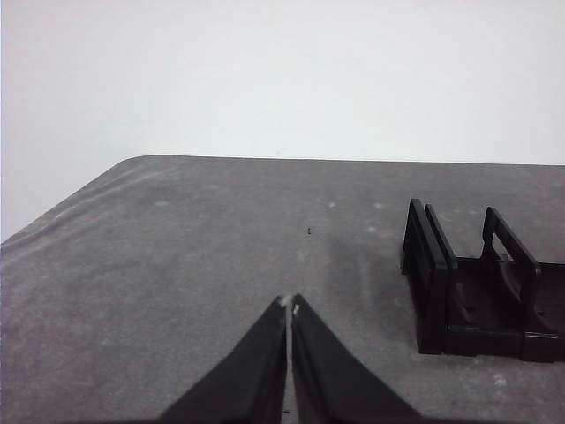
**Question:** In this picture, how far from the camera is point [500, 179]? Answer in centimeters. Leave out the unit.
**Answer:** 64.4

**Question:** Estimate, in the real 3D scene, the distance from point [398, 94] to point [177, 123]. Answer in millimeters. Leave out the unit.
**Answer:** 396

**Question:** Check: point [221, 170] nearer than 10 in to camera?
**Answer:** no

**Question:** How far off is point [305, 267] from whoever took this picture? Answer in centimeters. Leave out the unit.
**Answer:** 41.4

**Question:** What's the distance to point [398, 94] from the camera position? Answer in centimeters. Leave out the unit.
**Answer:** 68.8

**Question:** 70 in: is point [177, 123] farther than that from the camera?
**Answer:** no

